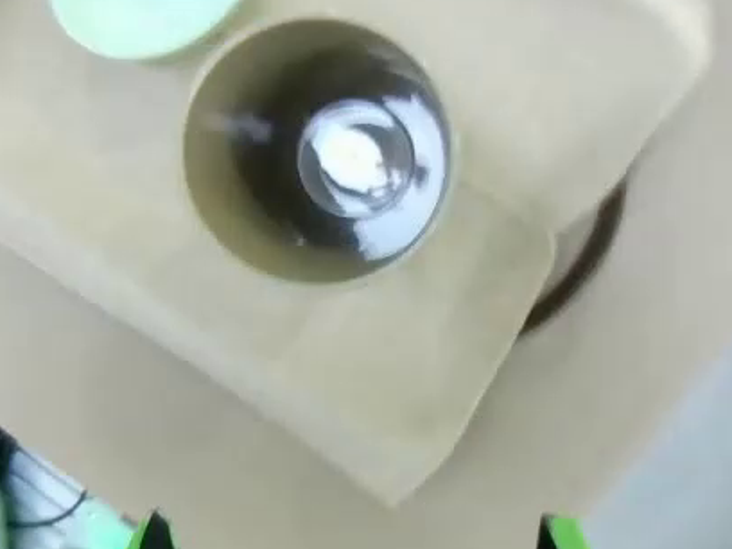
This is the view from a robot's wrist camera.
What's the range from the camera to the point at [370, 456]?
Answer:
36.9 centimeters
How much distance separates the camera from the point at [198, 548]?
Answer:
40.6 centimeters
which one is more distant the point at [191, 113] or the point at [458, 447]
Answer:
the point at [458, 447]
distance from camera to the point at [395, 287]?
Answer:
35.0 centimeters
What depth would a depth sensor at the camera report for the point at [278, 296]?
Answer:
35.4 centimeters
Could you estimate how far the point at [339, 413] is from the camera?
Answer:
35.9 centimeters
